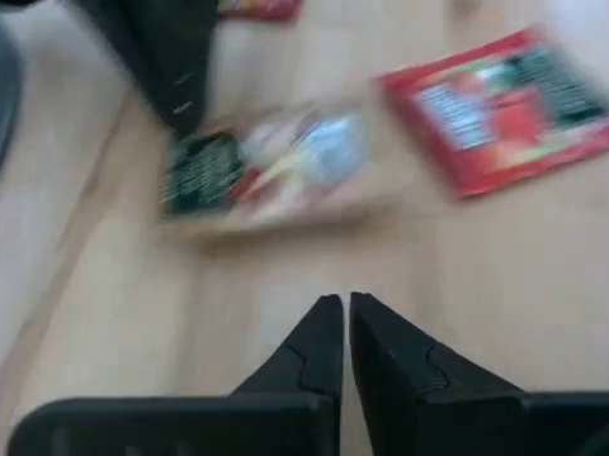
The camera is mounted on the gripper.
Looking at the spot at pixel (329, 324) and the spot at pixel (319, 232), the camera sits closer to the spot at pixel (329, 324).
Going straight from the spot at pixel (329, 324) to the spot at pixel (547, 291) covers 7cm.
Comparing the spot at pixel (471, 223) with the spot at pixel (57, 378), the object at greater depth is the spot at pixel (471, 223).
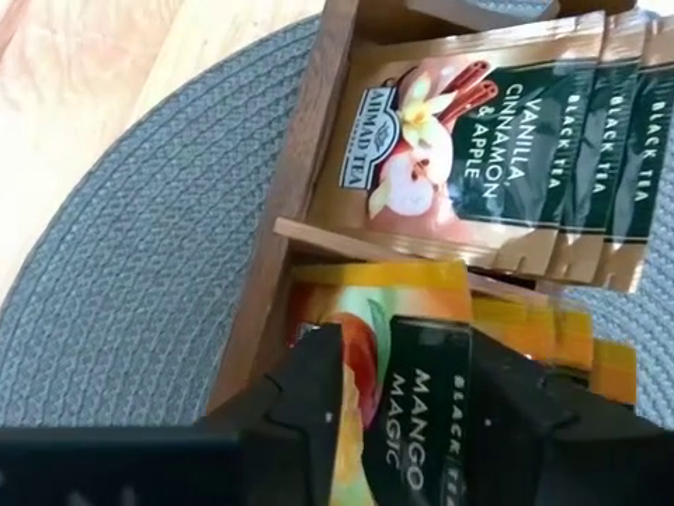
Looking at the spot at pixel (226, 390) and the spot at pixel (75, 412), the camera sits closer to the spot at pixel (226, 390).
Going straight from the spot at pixel (659, 294) to the spot at pixel (75, 412) covers 22cm.
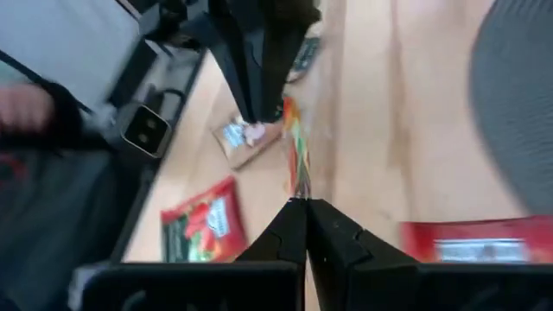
Looking at the spot at pixel (143, 99) and the spot at pixel (235, 228), the camera sits closer to the spot at pixel (235, 228).
Going straight from the spot at pixel (134, 275) to the spot at pixel (353, 87) covers 22cm.
